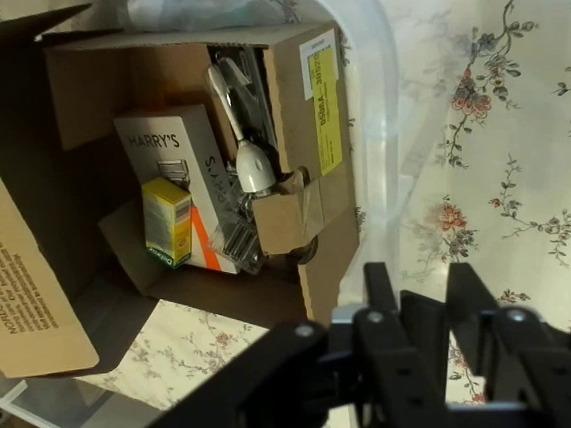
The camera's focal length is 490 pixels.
the small boxy yellow carton at [164, 220] length estimate	0.106 metres
the yellow label at [326, 117] camera depth	0.427 metres
straight-line distance the yellow label at [326, 117] to the flat white carton at [158, 141]	0.201 metres
the small boxy yellow carton at [164, 220] depth estimate	0.541 metres
the small boxy yellow carton at [164, 220] width (real)	0.054 metres
depth to the flat white carton at [158, 141]	0.519 metres
